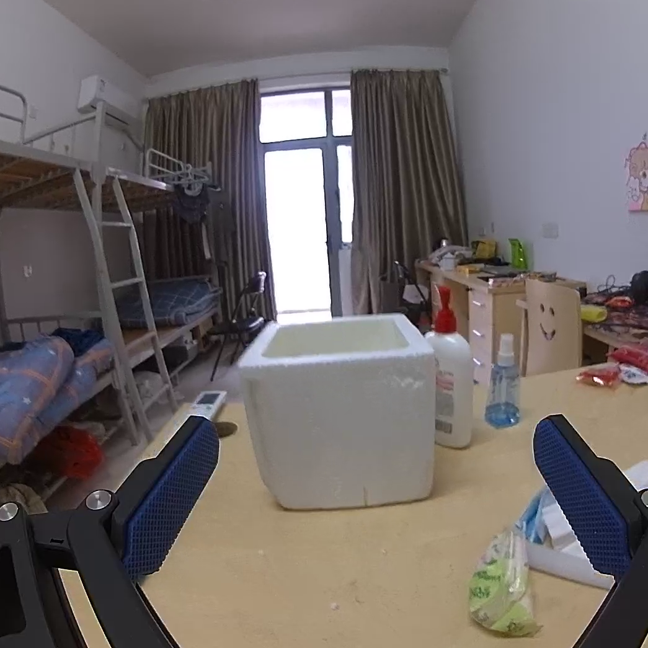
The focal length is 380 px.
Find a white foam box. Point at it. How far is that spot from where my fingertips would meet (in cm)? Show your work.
Where the fingertips would meet: at (374, 405), depth: about 13.1 cm
White foam box: at (341, 420), depth: about 32.1 cm
Forward = object depth - fingertip depth = 32.1 - 13.1 = 19.0 cm
Right of the fingertips: about -2.9 cm
Down from the fingertips: about 6.5 cm
Distance = sqrt(forward^2 + right^2 + down^2) = sqrt(19.0^2 + (-2.9)^2 + 6.5^2) = 20.3 cm
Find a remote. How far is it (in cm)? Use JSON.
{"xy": [207, 401], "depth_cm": 56.2}
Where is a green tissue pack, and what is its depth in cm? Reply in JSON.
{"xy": [499, 581], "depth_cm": 20.6}
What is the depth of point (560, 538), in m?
0.242
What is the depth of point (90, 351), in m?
1.399
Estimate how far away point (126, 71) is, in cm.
275.1
